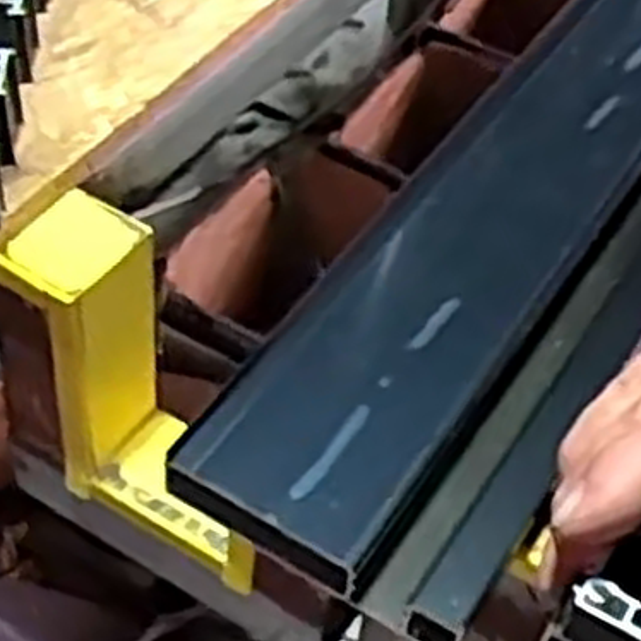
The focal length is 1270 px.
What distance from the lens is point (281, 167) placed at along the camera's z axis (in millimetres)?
1073

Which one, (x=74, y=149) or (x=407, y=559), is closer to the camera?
(x=407, y=559)

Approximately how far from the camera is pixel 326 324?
39.0 centimetres

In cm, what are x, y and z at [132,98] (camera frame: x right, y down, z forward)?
(-7.0, -8.3, 47.0)

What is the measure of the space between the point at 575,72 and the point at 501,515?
0.21 meters

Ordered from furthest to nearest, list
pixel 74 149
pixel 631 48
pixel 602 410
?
pixel 631 48
pixel 74 149
pixel 602 410

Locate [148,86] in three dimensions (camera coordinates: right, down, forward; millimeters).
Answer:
(-65, -88, 477)

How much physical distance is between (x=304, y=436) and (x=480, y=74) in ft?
3.02

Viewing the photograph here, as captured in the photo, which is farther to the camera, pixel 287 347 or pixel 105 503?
pixel 105 503

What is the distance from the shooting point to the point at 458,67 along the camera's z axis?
120.1cm

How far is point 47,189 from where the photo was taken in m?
0.43

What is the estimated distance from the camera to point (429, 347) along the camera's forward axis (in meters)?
0.39

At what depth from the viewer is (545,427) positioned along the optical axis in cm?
37.5

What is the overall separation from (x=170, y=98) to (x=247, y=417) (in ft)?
0.55

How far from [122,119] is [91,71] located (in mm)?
30

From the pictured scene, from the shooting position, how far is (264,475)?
354 mm

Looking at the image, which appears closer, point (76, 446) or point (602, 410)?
point (602, 410)

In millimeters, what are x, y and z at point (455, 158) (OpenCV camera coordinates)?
(47, -57, 449)

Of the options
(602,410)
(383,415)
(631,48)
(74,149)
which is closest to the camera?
(602,410)

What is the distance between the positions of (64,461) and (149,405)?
0.139 feet

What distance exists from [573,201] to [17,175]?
0.19 m

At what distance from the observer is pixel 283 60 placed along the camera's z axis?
54.9 centimetres

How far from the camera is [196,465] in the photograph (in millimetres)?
354
